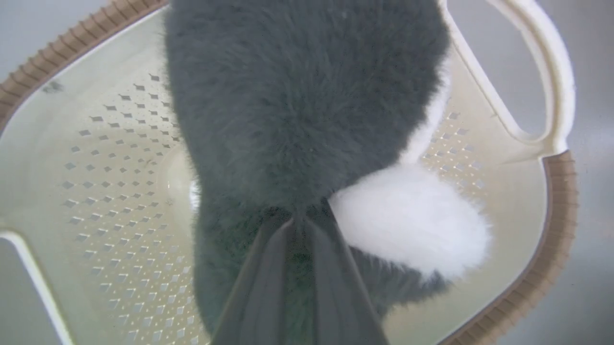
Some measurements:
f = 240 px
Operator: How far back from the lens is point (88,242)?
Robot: 16 cm
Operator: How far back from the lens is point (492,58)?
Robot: 29 cm
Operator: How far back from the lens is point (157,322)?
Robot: 17 cm
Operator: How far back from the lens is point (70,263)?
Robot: 14 cm
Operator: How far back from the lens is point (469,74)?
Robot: 15 cm
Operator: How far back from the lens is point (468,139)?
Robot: 17 cm
